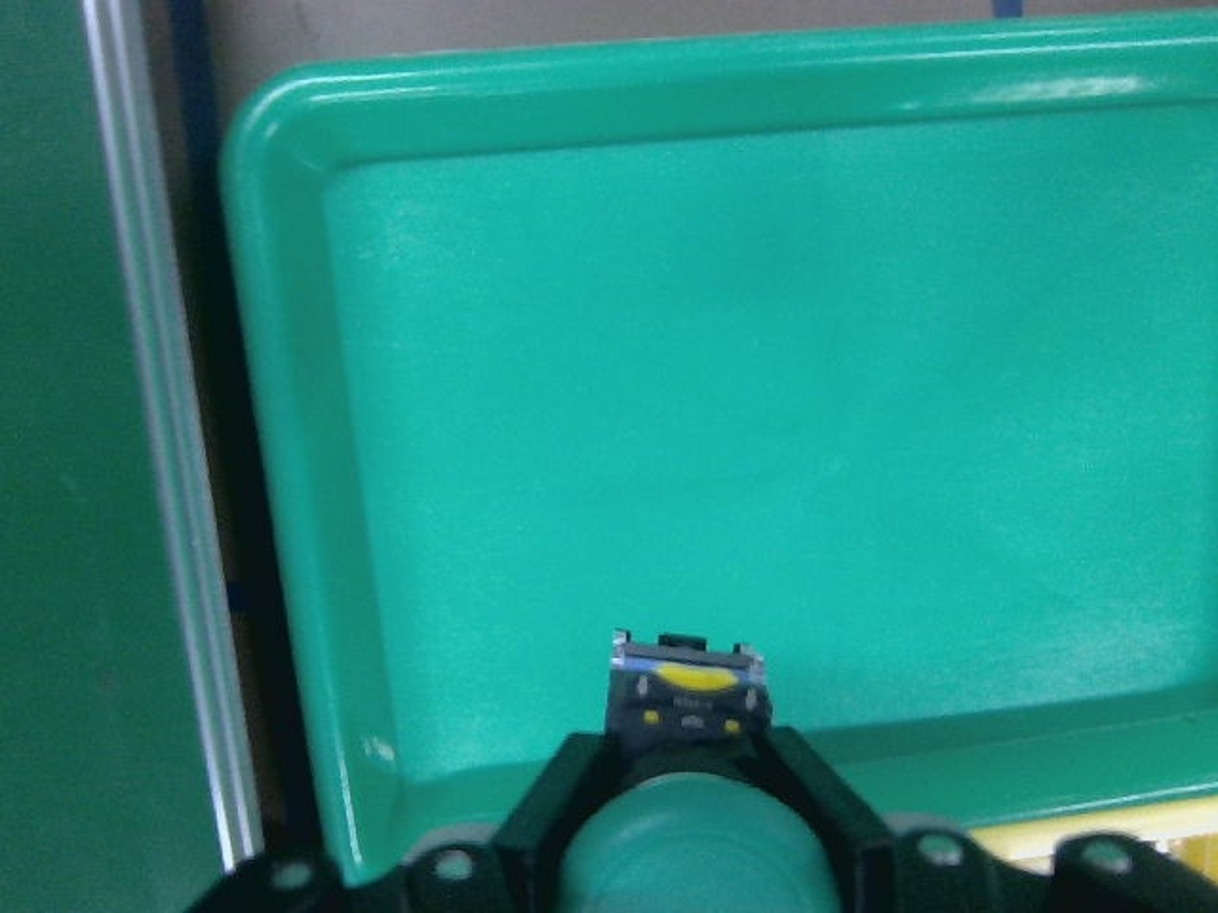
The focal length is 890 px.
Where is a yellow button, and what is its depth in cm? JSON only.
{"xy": [682, 676], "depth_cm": 15.9}
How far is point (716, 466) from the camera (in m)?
0.28
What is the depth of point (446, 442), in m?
0.27
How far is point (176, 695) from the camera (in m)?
0.20
